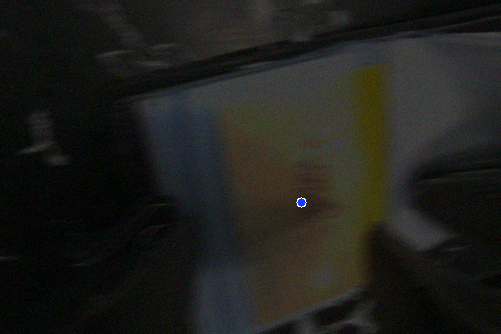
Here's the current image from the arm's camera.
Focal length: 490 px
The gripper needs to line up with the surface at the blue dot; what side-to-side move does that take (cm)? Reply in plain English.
Close to 0.8 cm to the right.

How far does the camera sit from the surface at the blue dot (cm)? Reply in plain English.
Its depth is about 15.9 cm.

